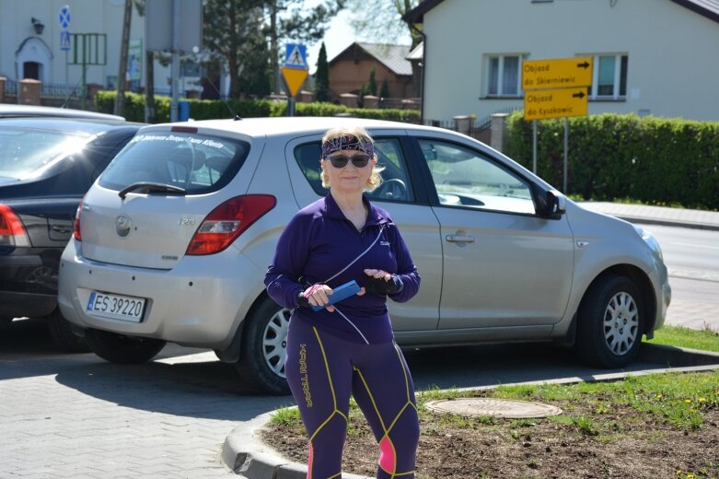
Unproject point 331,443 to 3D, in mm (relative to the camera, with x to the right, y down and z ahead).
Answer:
(-100, 741, 4285)

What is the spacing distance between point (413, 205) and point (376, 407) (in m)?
3.65

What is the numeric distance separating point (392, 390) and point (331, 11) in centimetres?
5268

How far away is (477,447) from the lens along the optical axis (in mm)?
5738

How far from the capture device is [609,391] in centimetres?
711

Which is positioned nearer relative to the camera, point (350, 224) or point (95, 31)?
point (350, 224)

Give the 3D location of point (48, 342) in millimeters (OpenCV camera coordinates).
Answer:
(-2499, 824, 9477)

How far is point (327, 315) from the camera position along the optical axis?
14.1 feet

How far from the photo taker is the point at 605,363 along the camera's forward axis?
8.67 meters

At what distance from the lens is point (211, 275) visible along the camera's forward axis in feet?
23.4

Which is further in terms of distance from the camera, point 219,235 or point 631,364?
point 631,364

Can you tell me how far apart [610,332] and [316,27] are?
4852 cm

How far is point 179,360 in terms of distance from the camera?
877 centimetres

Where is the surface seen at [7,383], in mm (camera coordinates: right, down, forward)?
(-2291, 939, 7688)

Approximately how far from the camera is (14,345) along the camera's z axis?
30.5 ft

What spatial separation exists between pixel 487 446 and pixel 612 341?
10.7ft

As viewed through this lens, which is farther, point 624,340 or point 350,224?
point 624,340

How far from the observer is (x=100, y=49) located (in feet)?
223

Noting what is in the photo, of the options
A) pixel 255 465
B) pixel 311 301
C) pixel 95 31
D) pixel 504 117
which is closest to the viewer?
pixel 311 301

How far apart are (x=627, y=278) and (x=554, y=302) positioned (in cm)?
77

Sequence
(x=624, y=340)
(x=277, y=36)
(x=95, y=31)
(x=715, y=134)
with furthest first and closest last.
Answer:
(x=95, y=31) → (x=277, y=36) → (x=715, y=134) → (x=624, y=340)

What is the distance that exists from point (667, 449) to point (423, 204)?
2.76 metres

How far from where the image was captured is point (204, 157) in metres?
7.47
